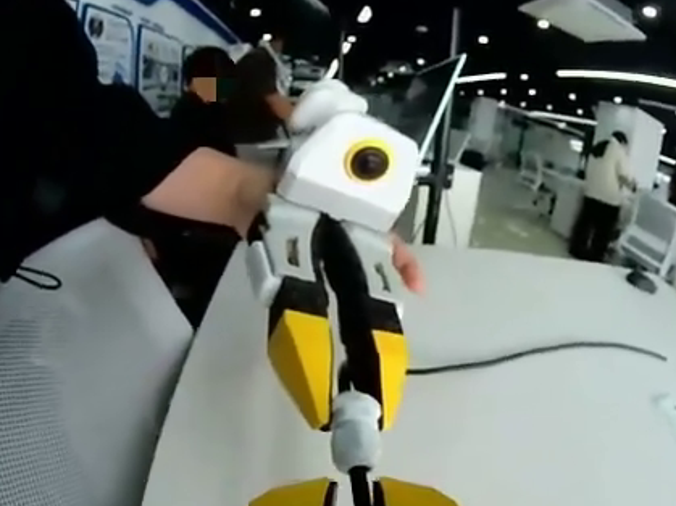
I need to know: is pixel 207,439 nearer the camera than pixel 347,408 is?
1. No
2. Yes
1.
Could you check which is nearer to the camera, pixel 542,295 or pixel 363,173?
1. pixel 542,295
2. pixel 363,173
2.
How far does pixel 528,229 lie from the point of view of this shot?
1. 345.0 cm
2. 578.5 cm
1.
